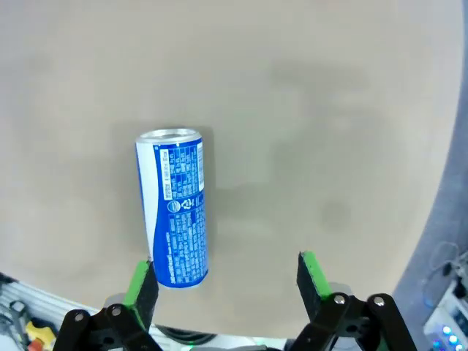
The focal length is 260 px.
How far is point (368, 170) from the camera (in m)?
0.23
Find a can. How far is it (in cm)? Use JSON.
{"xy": [170, 153], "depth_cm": 17.6}
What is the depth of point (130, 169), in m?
0.23
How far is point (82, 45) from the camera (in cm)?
19.7
